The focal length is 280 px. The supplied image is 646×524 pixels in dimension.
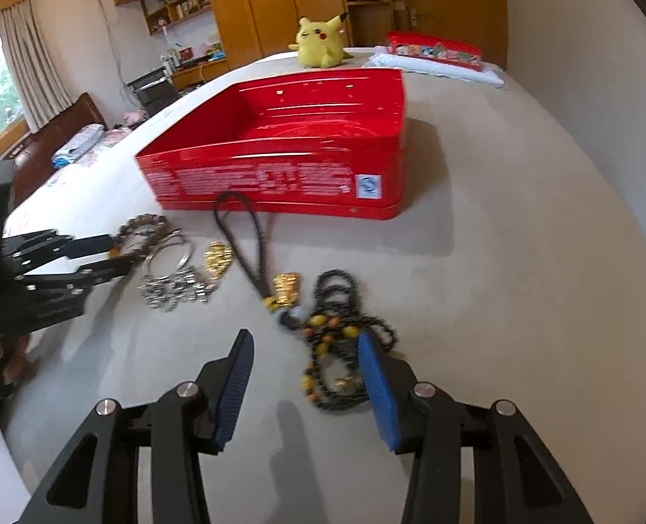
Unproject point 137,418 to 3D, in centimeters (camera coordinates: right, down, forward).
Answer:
(-5.4, 4.6, 6.0)

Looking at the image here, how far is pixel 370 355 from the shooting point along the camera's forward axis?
101 mm

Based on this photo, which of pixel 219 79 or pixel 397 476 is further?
pixel 219 79

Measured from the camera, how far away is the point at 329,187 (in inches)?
7.78

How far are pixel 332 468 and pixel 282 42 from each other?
2449mm

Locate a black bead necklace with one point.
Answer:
[343,349]

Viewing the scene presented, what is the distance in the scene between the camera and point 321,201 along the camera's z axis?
0.208 m

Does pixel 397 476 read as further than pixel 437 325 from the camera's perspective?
No

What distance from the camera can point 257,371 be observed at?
0.468 feet

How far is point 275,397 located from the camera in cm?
13.2

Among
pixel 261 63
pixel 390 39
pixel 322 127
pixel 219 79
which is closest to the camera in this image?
pixel 322 127

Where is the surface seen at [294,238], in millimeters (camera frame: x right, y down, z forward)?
(-21, -18, 206)

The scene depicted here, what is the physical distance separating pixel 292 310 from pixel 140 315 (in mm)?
118

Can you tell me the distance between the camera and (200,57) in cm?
226.3

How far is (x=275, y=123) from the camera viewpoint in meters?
0.370

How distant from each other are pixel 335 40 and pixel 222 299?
2.360ft

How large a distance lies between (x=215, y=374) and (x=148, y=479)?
0.104 metres

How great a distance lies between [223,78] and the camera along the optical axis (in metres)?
0.745
